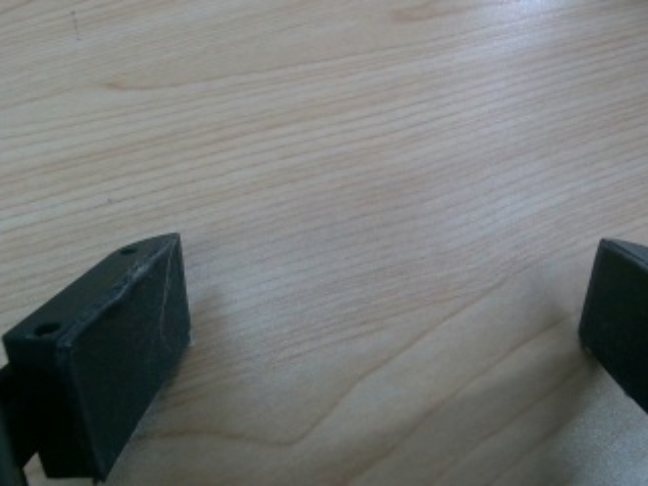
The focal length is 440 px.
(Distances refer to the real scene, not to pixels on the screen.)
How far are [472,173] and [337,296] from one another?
49 millimetres

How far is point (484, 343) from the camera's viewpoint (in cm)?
9.5

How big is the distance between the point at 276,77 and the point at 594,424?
0.119 m

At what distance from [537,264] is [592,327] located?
0.019 m

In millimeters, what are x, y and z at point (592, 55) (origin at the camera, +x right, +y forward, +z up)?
(83, 130, 58)

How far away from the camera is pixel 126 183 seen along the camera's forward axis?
0.117 m

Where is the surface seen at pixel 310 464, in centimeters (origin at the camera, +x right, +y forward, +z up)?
(-0.2, 8.7, -4.4)

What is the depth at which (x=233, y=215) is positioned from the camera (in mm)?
111

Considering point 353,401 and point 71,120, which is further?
point 71,120

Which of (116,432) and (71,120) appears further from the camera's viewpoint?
(71,120)

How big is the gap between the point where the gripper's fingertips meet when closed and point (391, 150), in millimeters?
32

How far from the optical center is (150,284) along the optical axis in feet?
0.249

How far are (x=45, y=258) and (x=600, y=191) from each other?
0.140 metres

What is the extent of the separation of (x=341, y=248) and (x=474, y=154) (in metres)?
0.045

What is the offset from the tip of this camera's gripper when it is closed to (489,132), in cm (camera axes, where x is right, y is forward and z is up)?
(3.0, 0.7, 3.7)

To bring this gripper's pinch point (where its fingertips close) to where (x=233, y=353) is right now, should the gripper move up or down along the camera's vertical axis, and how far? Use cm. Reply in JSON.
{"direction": "down", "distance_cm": 1.8}

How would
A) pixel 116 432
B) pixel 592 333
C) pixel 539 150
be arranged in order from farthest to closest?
pixel 539 150, pixel 592 333, pixel 116 432

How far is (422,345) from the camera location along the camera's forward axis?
0.095 metres

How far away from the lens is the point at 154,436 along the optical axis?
0.090 metres

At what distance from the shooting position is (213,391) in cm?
9.3

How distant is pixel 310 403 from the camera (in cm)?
9.1

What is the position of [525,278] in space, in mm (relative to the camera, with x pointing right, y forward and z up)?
(47, 101, -8)

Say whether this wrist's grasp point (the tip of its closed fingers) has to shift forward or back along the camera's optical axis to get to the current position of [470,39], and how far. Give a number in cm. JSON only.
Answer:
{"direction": "forward", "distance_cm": 2.3}

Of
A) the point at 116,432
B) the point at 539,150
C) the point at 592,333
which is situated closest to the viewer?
the point at 116,432

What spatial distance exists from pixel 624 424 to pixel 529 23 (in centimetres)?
11.9

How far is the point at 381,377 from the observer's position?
0.093 m

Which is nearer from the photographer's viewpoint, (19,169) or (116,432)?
(116,432)
